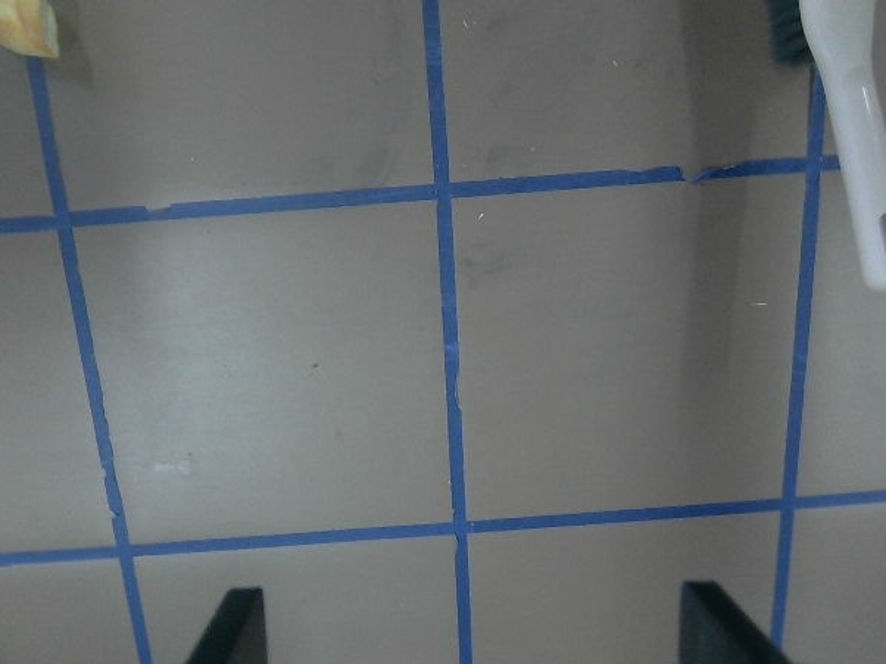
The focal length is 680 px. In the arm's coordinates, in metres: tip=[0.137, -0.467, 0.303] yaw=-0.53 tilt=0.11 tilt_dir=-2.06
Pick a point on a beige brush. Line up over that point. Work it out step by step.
Beige brush: at (848, 133)
Going straight down, the gripper lands at: (434, 348)
Error right in the image ≈ 0.223 m
Error up in the image ≈ 0.130 m
Image right, in the arm's axes = (cos(yaw), sin(yaw)) = (cos(-0.53), sin(-0.53)) = (0.863, -0.506)
Image up, in the arm's axes = (-sin(yaw), cos(yaw)) = (0.506, 0.863)
Move = error right · image right + error up · image up = 0.223 · (0.863, -0.506) + 0.130 · (0.506, 0.863) = (0.258, -0.001) m
Goal = tip + move = (0.137, -0.467) + (0.258, -0.001) = (0.395, -0.468) m
Length of the move = √(0.258² + (-0.001)²) = 0.258 m
Already lined up (within 0.02 m)? 0.258 ≥ 0.02, so no
